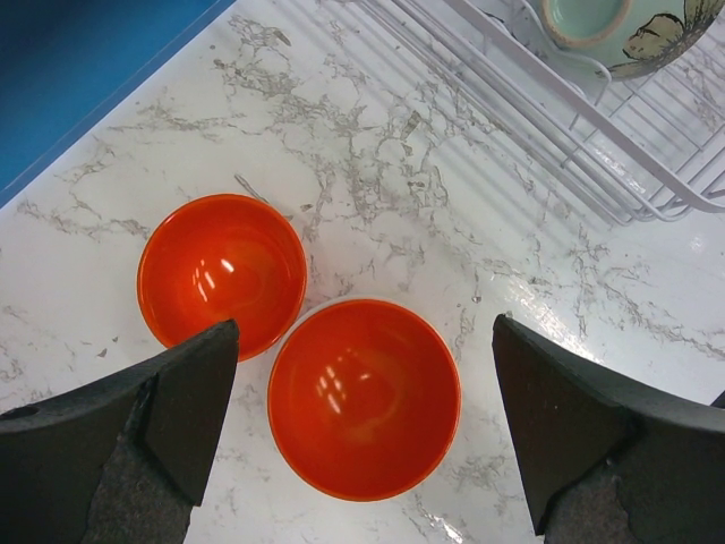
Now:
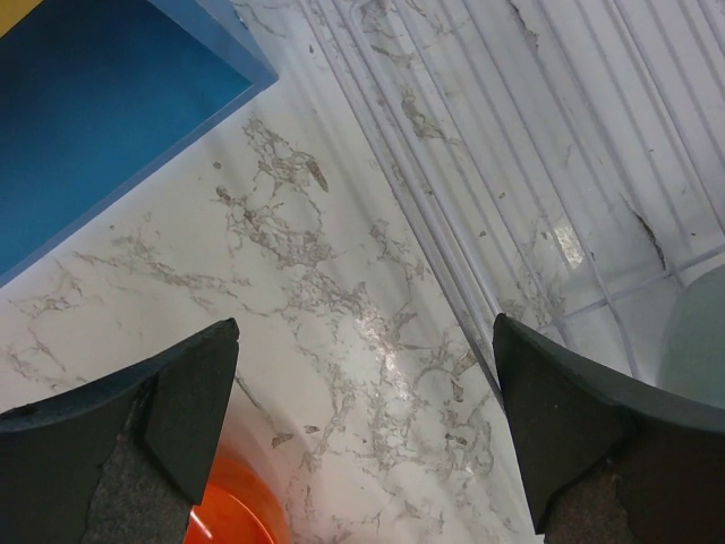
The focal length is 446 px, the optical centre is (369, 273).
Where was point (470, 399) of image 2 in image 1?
[418, 153]
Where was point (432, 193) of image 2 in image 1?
[360, 31]
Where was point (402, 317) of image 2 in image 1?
[357, 110]
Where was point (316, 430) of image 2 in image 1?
[310, 206]
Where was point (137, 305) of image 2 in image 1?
[159, 151]
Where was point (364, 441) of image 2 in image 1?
[348, 205]
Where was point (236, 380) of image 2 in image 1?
[242, 186]
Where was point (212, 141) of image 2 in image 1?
[208, 33]
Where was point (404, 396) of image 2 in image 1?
[371, 163]
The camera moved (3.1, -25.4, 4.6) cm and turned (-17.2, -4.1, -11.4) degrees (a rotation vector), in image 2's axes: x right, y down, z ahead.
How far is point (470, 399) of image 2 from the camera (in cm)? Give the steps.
Match in image 1: (418, 153)
Lens distortion: small
Without the rotation = (418, 153) rotated by (17.2, 4.1, 11.4) degrees = (501, 8)
Parallax in y = 8 − 399 = -391 px
Pixels from centre = 8 − 273 = -265 px
Depth = (focal length × move down − pixels from centre × move ahead) / parallax = (446 × (-25.4) − (-265) × 4.6) / (-391) = (-11328.4 − (-1219)) / (-391) = -10109.4 / (-391) = 25.9 cm
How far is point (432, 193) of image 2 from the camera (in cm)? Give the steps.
Match in image 1: (360, 31)
Lens distortion: small
Without the rotation = (360, 31) rotated by (17.2, 4.1, 11.4) degrees = (470, -177)
Parallax in y = -177 − 193 = -370 px
Pixels from centre = -177 − 273 = -450 px
Depth = (focal length × move down − pixels from centre × move ahead) / parallax = (446 × (-25.4) − (-450) × 4.6) / (-370) = (-11328.4 − (-2070)) / (-370) = -9258.4 / (-370) = 25.0 cm
